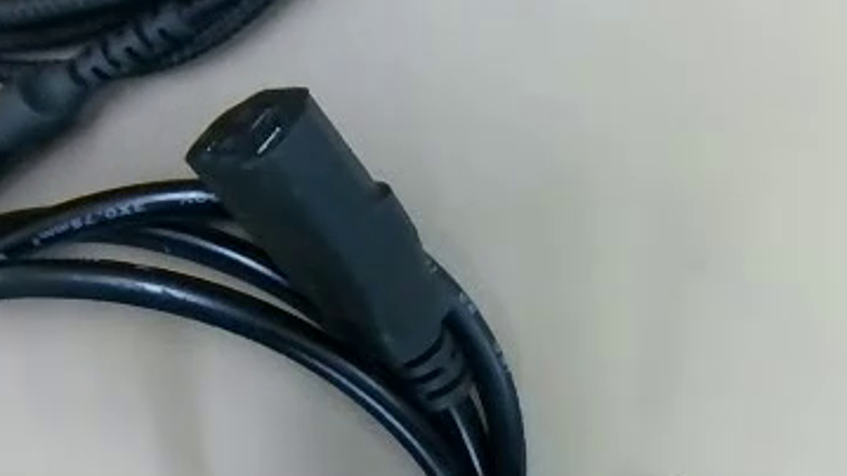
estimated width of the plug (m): 0.02
